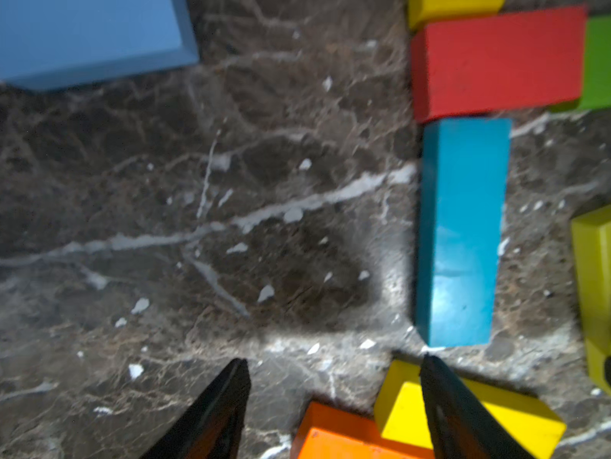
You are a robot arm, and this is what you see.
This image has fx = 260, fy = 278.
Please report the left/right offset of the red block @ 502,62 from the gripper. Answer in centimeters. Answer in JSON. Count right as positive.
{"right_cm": 6.1}
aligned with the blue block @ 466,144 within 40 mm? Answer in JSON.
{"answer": false}
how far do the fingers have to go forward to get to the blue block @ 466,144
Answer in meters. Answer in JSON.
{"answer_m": 0.036}
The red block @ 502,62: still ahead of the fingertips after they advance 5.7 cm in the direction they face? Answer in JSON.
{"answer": false}
